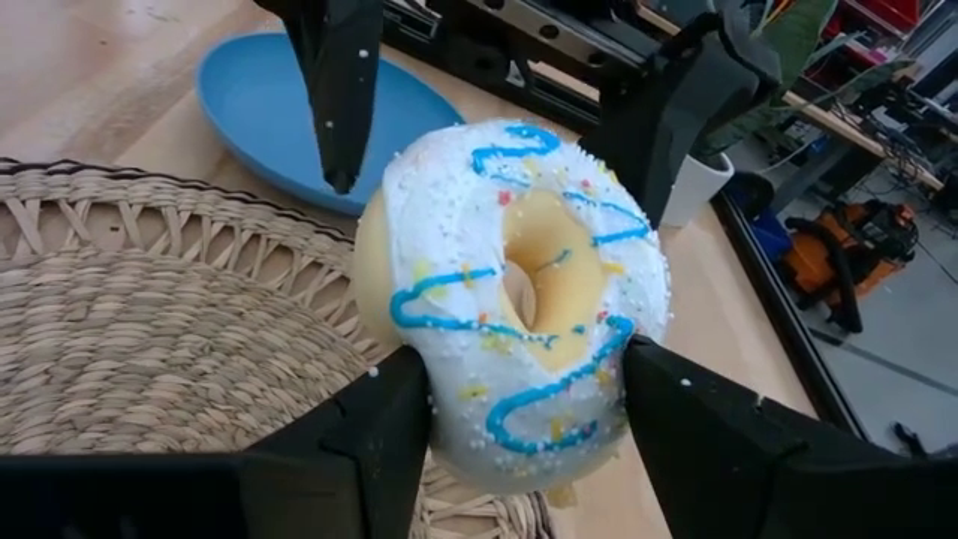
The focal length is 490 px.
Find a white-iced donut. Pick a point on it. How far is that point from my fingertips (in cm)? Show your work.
Where the fingertips would meet: pixel (528, 355), depth ≈ 10.9 cm
White-iced donut: pixel (497, 195), depth ≈ 10.4 cm
Ahead = object depth - fingertip depth = 10.4 - 10.9 = -0.5 cm
Right of the fingertips ≈ -0.7 cm
Down from the fingertips ≈ -3.5 cm
Straight-line distance = √(ahead² + right² + down²) = √((-0.5)² + (-0.7)² + (-3.5)²) = 3.6 cm
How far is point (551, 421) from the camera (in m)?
0.093
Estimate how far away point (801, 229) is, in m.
2.431
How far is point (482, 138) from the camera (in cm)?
10.9
